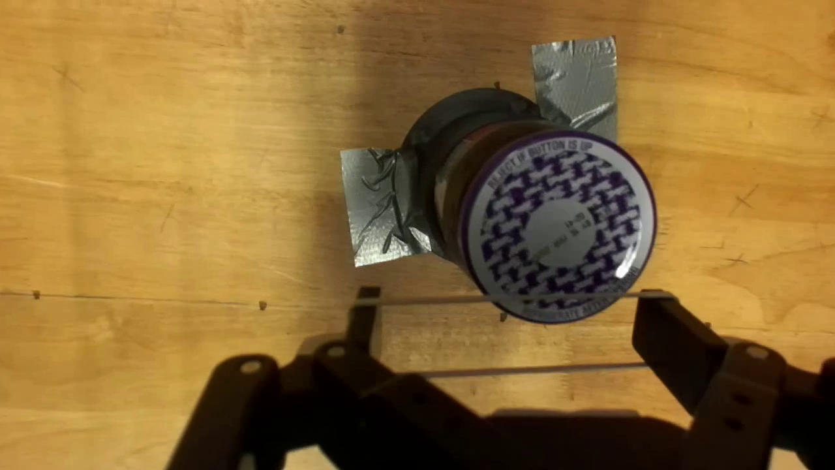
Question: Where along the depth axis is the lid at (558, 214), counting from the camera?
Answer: ~158 mm.

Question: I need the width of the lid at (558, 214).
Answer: ~63 mm.

